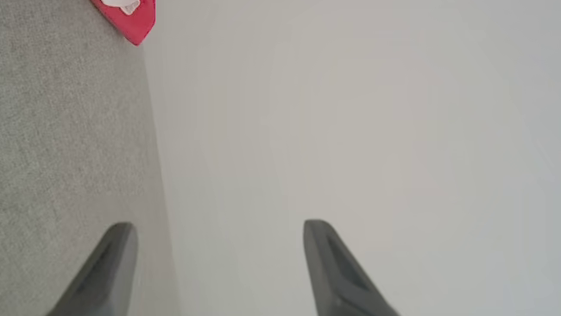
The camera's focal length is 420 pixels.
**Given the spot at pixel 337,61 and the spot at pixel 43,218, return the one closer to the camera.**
spot at pixel 43,218

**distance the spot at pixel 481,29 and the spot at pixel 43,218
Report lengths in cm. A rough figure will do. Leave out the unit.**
50

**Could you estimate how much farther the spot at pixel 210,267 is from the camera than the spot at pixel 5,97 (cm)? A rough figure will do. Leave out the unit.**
60

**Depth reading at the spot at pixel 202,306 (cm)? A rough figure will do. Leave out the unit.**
83

